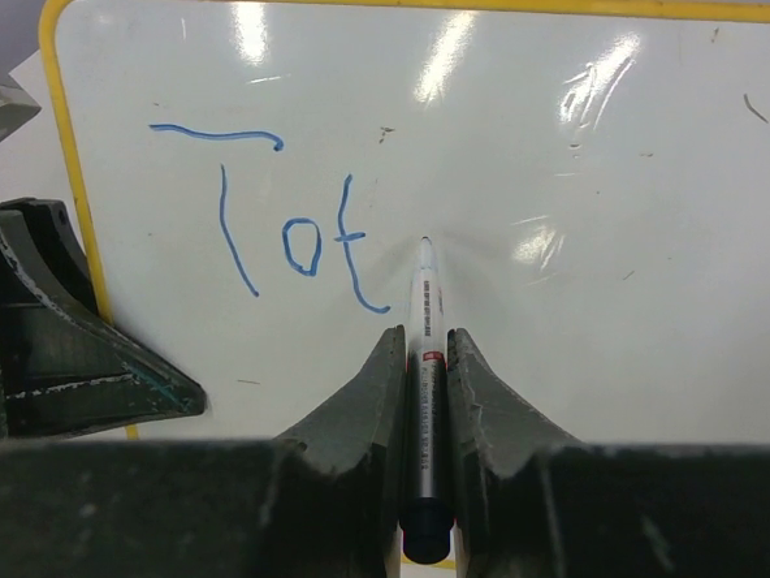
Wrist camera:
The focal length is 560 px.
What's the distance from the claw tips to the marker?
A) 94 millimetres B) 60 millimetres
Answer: B)
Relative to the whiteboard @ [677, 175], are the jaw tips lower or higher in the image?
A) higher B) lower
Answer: B)
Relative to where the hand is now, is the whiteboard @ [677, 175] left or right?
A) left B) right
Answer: B)
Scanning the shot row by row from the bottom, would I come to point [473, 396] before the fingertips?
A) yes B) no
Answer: A)
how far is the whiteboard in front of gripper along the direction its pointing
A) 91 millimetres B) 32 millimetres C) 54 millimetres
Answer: A)
